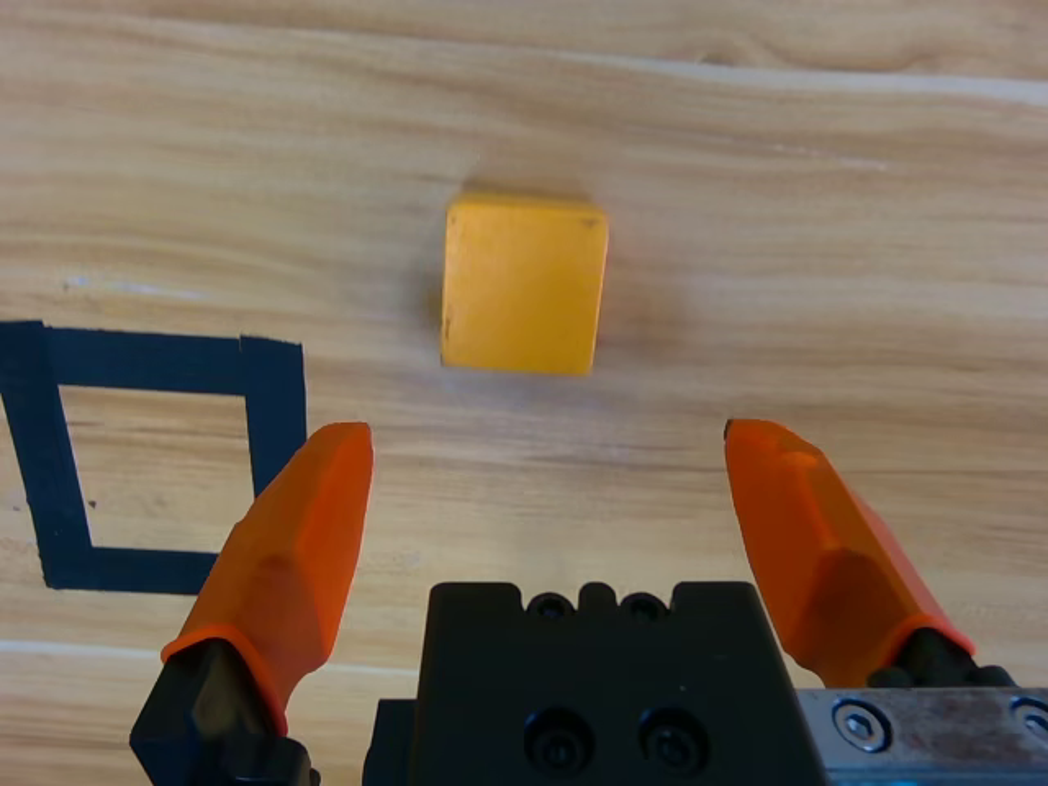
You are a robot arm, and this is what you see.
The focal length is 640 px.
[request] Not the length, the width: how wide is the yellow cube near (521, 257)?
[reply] about 3.8 centimetres
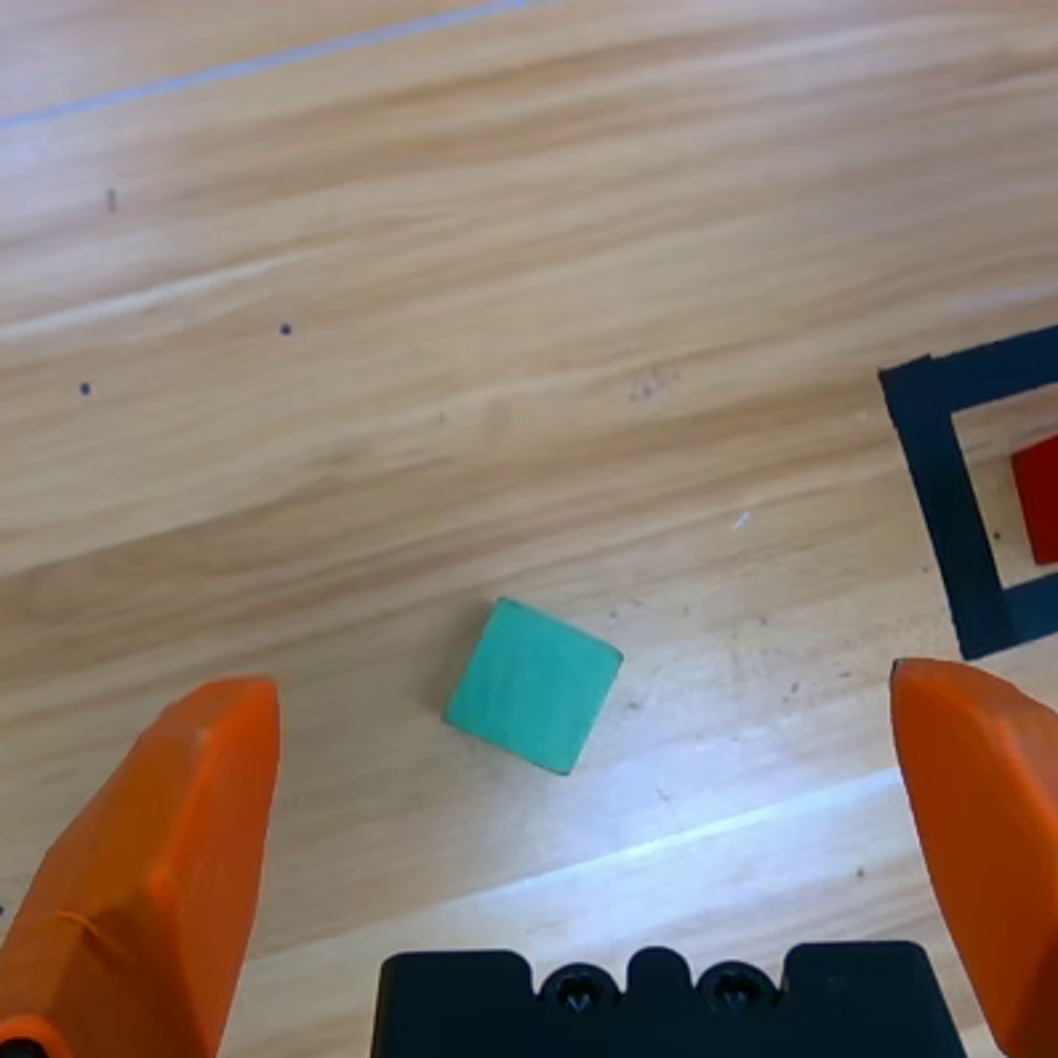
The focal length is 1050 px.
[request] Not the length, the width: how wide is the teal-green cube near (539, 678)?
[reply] about 3.8 centimetres
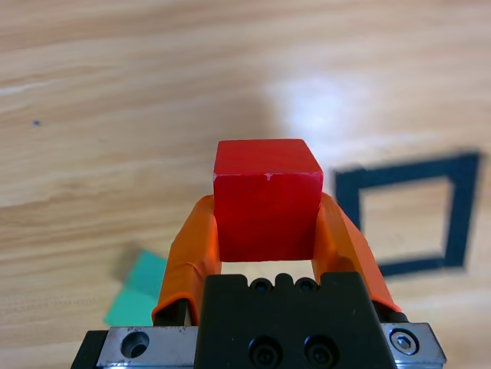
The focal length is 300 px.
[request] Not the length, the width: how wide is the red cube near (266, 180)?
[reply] about 3.8 centimetres
